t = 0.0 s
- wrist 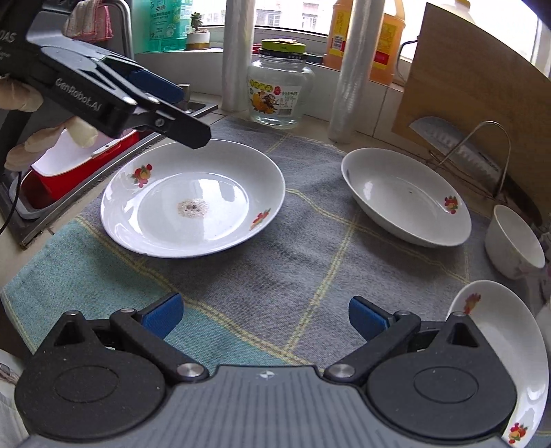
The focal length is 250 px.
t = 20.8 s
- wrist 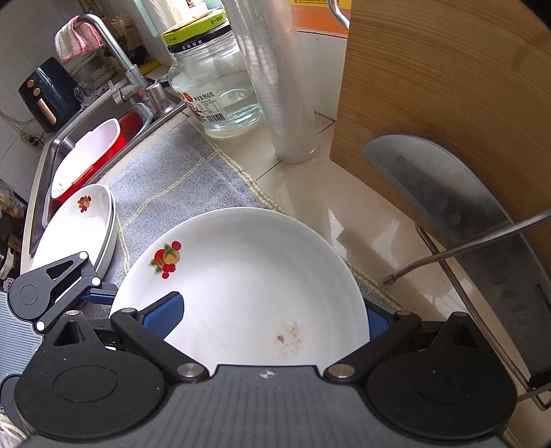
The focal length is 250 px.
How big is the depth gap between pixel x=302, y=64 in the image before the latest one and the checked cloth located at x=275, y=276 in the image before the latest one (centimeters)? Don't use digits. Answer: thirteen centimetres
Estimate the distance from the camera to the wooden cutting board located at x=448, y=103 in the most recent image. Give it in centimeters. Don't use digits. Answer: eight centimetres
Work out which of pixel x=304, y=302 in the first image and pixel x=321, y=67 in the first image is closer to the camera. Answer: pixel x=304, y=302 in the first image
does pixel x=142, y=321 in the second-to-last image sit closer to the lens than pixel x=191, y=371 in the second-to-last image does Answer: no
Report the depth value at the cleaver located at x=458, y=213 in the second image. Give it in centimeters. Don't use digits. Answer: nine centimetres
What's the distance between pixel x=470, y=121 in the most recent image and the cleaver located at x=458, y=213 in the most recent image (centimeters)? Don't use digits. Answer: four centimetres
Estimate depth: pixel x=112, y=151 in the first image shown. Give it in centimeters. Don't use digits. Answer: thirty-two centimetres
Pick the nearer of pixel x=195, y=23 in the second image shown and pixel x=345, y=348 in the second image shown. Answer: pixel x=345, y=348 in the second image shown
